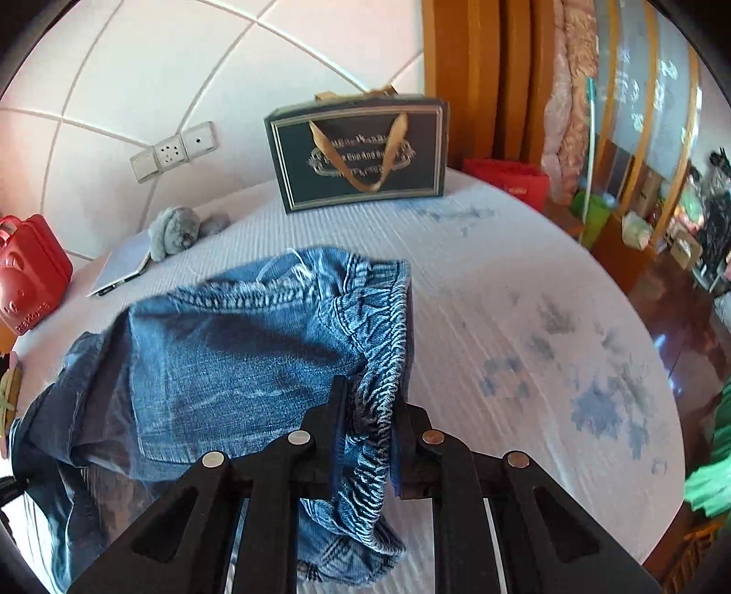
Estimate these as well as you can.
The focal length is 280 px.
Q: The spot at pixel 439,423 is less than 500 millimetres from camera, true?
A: Yes.
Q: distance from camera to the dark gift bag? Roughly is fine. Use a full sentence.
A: By my estimate, the dark gift bag is 403 millimetres from the camera.
